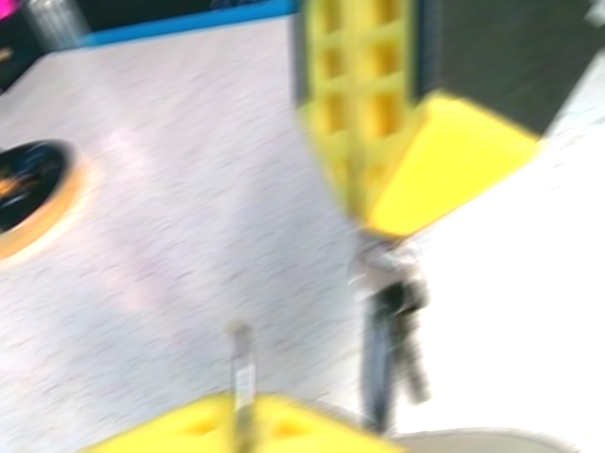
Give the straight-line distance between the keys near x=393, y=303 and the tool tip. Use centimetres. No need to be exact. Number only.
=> 7
